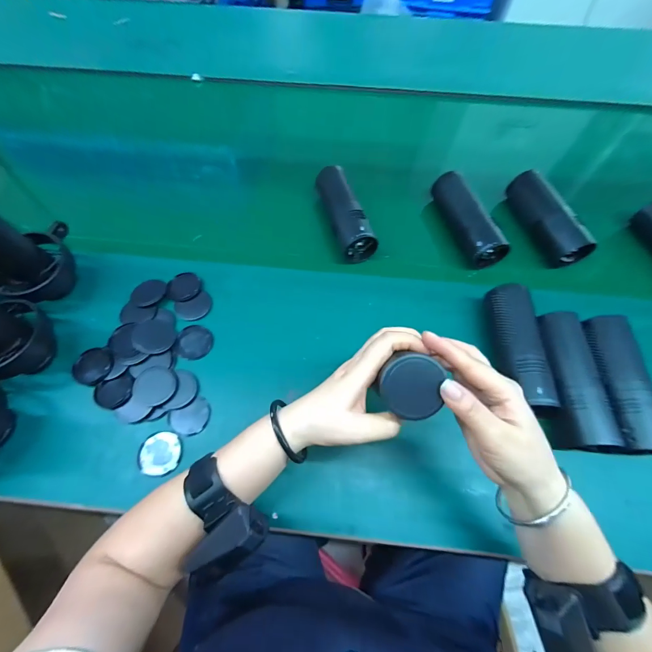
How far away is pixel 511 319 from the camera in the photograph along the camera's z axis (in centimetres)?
42.7

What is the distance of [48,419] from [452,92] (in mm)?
2070

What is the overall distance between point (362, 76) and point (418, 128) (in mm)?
412

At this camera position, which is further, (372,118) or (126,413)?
(372,118)

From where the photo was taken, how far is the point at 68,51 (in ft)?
2.914

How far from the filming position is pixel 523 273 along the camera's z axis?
0.585 meters

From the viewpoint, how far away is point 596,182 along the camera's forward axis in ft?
5.650

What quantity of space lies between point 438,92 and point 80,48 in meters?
1.539

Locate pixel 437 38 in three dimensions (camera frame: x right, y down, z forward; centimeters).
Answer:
(49.1, -128.1, 154.9)

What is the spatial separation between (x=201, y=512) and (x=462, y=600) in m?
0.437

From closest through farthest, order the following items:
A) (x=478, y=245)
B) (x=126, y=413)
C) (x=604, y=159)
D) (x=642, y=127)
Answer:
1. (x=126, y=413)
2. (x=478, y=245)
3. (x=642, y=127)
4. (x=604, y=159)

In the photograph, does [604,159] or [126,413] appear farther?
[604,159]

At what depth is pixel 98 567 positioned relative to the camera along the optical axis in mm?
239

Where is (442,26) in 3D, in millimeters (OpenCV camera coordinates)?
(500, -1306, 1520)

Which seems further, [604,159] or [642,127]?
[604,159]

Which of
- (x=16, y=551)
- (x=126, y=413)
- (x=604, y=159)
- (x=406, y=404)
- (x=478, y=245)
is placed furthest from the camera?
(x=604, y=159)

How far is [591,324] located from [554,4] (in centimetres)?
177.8

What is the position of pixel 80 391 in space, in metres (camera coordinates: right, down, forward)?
(-0.314, 0.084, 0.392)

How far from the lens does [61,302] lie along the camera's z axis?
451 millimetres

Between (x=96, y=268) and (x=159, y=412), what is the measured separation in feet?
0.801

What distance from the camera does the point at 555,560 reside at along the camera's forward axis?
0.853 ft

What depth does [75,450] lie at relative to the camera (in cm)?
37.4

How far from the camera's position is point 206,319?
45.0 centimetres
